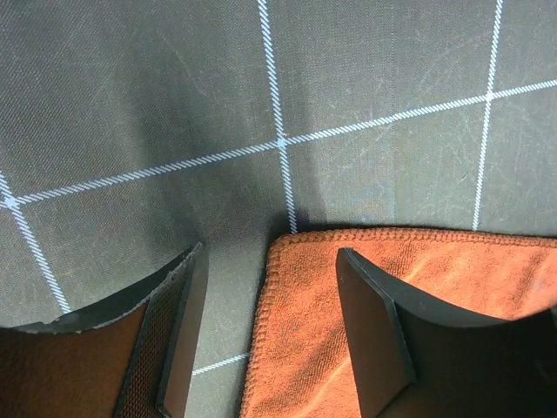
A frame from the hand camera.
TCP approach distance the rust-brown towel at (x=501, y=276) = 1.0 inches
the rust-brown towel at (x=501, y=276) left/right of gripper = right
